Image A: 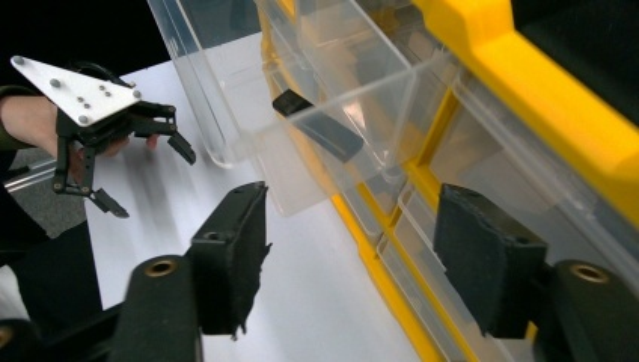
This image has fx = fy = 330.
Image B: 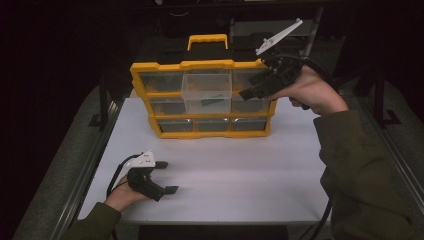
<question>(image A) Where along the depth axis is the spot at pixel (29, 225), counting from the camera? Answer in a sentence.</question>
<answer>From where the picture was taken, the spot at pixel (29, 225) is about 53.3 cm away.</answer>
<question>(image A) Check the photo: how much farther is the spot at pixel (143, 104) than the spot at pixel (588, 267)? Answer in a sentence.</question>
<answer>Compared with the spot at pixel (588, 267), the spot at pixel (143, 104) is farther from the lens by 29.9 cm.</answer>
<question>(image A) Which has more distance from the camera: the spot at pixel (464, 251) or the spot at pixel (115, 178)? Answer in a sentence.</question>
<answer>Of the two, the spot at pixel (115, 178) and the spot at pixel (464, 251), the farther is the spot at pixel (115, 178).</answer>
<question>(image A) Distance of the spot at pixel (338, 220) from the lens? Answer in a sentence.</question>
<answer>The camera sees the spot at pixel (338, 220) at a depth of 40.7 cm.</answer>
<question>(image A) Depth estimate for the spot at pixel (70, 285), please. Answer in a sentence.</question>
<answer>By my estimate, the spot at pixel (70, 285) is 41.8 cm from the camera.</answer>
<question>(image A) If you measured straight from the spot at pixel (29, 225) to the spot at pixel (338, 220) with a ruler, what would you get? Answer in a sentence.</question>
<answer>The estimated distance from the spot at pixel (338, 220) to the spot at pixel (29, 225) is 51.5 cm.</answer>
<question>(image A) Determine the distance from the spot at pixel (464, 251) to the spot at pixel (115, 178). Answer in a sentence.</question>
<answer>Measured in 3D, the distance from the spot at pixel (464, 251) to the spot at pixel (115, 178) is 47.3 cm.</answer>
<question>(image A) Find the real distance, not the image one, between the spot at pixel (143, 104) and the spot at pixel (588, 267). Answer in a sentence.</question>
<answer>The distance from the spot at pixel (143, 104) to the spot at pixel (588, 267) is 40.3 cm.</answer>
